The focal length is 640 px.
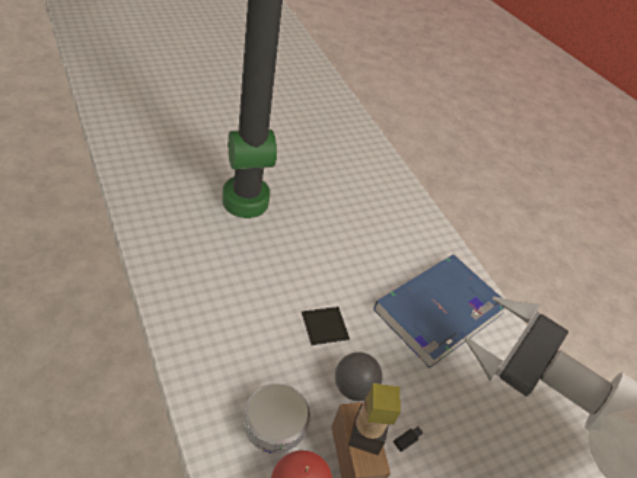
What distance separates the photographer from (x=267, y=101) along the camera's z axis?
0.966 meters

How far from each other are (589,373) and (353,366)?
0.976ft

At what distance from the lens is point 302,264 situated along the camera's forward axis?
1.060 m

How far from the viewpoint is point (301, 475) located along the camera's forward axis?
2.468 ft

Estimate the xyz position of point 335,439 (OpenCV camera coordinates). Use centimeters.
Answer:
(2.3, 26.4, 85.2)

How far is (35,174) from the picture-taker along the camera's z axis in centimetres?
201.2

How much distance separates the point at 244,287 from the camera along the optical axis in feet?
3.308

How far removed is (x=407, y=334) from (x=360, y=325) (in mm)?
73

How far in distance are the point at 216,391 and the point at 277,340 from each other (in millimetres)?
120

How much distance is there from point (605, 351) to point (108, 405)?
4.623ft

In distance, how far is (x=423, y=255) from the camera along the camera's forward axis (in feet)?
3.676

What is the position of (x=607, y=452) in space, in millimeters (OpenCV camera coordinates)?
(338, 250, 749)

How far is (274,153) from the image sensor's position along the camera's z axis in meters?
1.026

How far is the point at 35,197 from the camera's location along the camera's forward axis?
6.390ft

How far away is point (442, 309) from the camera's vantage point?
101.3cm

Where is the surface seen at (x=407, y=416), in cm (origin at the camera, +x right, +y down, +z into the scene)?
(12.5, 24.8, 90.4)
